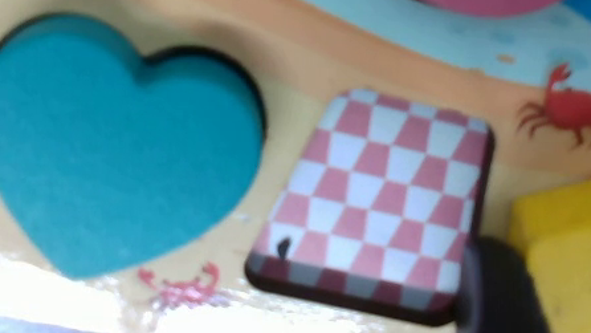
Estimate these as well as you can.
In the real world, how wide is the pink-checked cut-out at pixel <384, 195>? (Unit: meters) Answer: 0.028 m.
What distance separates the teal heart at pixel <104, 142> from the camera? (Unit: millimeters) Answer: 95 mm.
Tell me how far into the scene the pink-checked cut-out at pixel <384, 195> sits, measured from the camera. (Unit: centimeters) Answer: 11.2 cm.
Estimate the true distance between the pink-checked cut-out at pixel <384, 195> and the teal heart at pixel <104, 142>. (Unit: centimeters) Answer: 4.0 cm.
